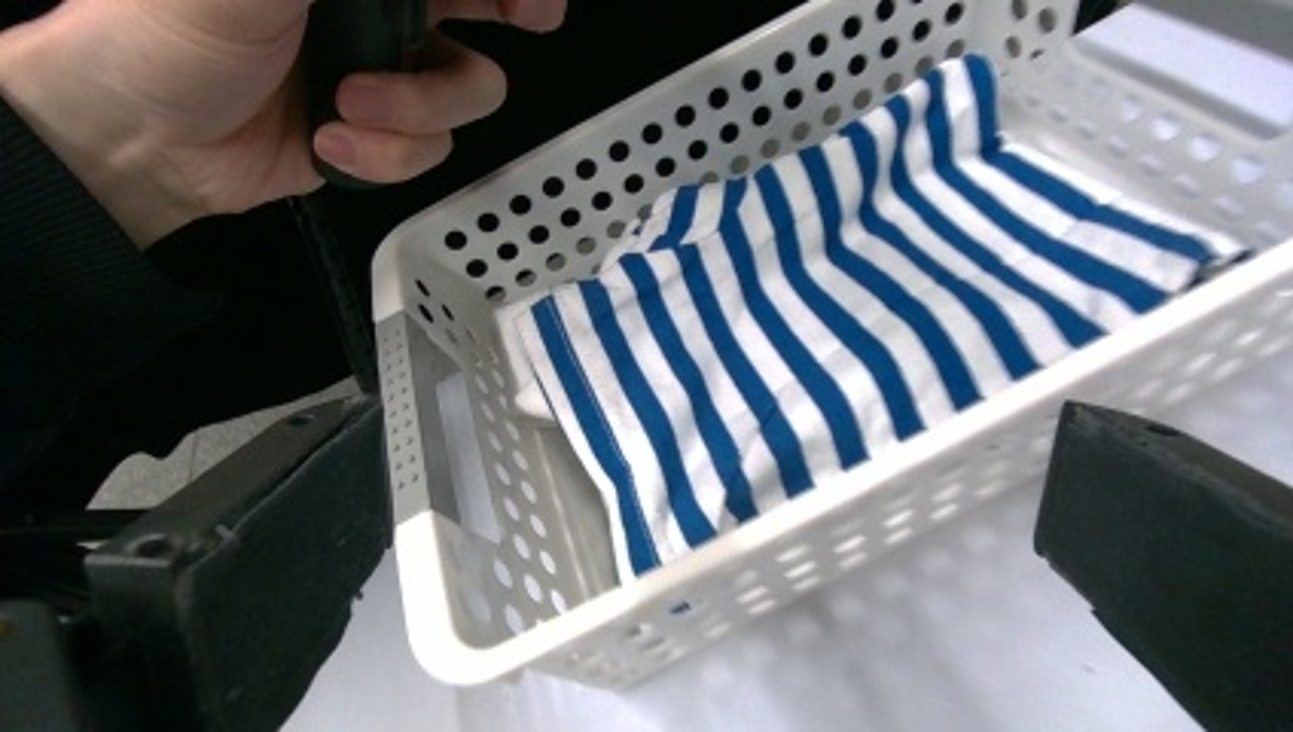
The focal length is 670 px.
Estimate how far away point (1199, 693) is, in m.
0.066
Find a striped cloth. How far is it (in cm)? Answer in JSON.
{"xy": [834, 294], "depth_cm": 23.4}
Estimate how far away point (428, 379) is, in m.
0.205
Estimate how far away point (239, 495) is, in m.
0.063
